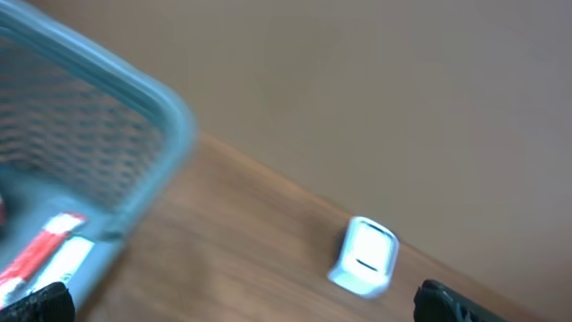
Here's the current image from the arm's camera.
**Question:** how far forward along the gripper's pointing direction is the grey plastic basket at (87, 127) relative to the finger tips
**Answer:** Approximately 33.2 cm.

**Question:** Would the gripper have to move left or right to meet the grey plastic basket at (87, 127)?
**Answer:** Left.

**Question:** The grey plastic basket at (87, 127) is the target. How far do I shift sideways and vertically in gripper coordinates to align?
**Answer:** Left by 19.7 cm / down by 4.8 cm.

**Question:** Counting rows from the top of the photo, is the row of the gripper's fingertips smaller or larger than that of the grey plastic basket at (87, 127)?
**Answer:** Larger.

